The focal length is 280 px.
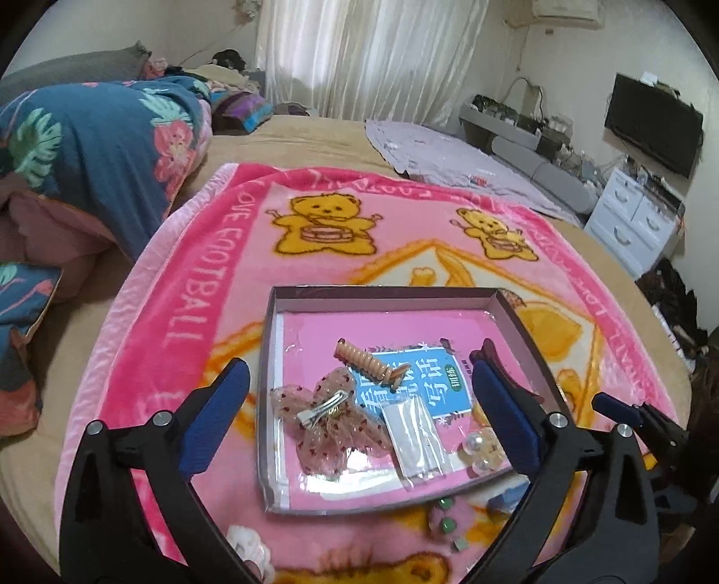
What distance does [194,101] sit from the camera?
1.267 feet

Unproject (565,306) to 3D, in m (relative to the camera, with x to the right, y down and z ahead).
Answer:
(0.391, 0.038, 0.415)

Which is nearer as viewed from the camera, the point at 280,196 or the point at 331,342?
the point at 331,342

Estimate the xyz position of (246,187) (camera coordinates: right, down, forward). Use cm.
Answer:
(-22.5, -19.8, 49.8)

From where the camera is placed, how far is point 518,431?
6.6 centimetres

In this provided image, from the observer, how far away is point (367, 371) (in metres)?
0.266

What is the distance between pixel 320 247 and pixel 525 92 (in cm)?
321.5

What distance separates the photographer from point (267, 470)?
0.166 m

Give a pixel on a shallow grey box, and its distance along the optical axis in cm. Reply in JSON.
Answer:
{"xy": [268, 360], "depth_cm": 24.7}

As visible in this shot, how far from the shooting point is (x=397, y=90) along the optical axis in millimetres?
2165

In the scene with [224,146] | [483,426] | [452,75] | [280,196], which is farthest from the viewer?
[452,75]

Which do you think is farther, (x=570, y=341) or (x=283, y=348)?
(x=570, y=341)

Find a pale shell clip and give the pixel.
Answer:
(247, 550)

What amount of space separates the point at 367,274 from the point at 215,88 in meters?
1.739

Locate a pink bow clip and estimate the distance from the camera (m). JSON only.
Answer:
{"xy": [330, 416], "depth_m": 0.202}

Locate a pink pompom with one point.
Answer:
(445,524)

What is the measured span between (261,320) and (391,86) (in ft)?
8.831

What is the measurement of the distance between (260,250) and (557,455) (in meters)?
0.411

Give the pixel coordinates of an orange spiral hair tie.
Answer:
[369, 362]

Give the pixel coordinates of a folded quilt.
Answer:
(99, 148)

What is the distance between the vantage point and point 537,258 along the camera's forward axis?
526 millimetres

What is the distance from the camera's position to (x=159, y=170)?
311 millimetres

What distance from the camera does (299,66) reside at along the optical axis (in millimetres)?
1872
